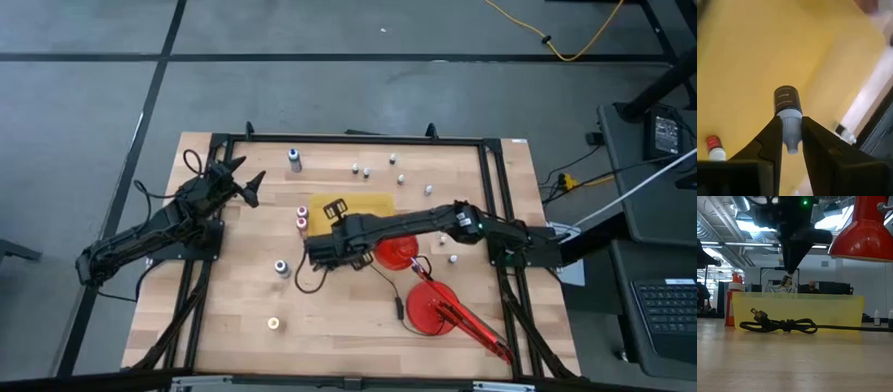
The yellow tray seen at (777,60) or the spot at (788,93), farther from camera?
yellow tray seen at (777,60)
Which object has the greater depth, the spot at (780,115) or the spot at (886,134)?
spot at (886,134)
Would you say the spot at (763,78) or the spot at (852,112) is farther from the camera?
spot at (852,112)
Please estimate how far the yellow tray seen at (777,60) lies from the spot at (763,78). [inches] Leave out the unit.
1.2
The spot at (799,11) and the spot at (788,93): distance (inches)? Leave out the unit.
5.3
Between the spot at (780,115) and the spot at (805,40), what's the distance (inches)? Leave out the unit.
6.2
